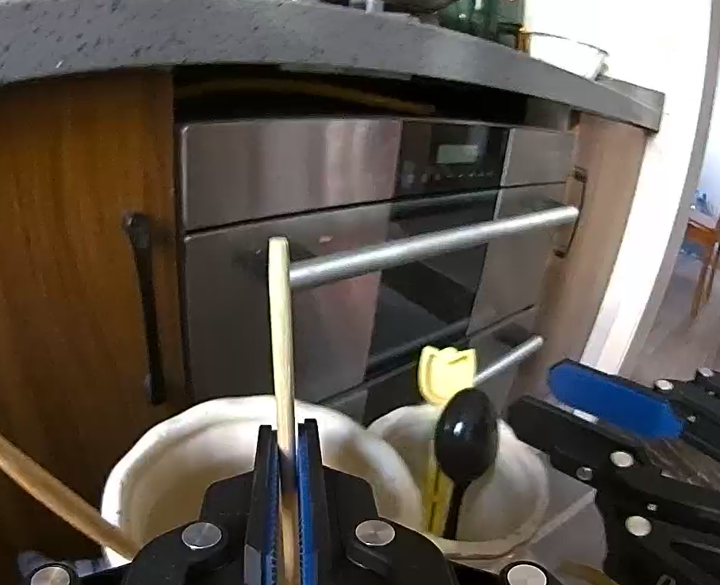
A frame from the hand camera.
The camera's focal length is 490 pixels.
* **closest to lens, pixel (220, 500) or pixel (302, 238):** Pixel (220, 500)
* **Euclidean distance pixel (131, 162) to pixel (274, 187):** 11.2 cm
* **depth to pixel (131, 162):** 26.7 cm
